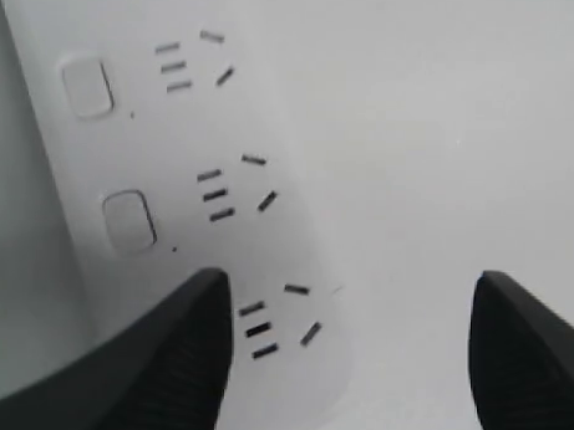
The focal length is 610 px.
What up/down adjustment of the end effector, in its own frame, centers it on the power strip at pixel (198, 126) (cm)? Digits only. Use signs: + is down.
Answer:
-2.1
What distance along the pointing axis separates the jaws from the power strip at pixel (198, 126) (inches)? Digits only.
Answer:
3.2
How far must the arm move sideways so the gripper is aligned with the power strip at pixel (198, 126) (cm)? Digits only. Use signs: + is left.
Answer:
4.6
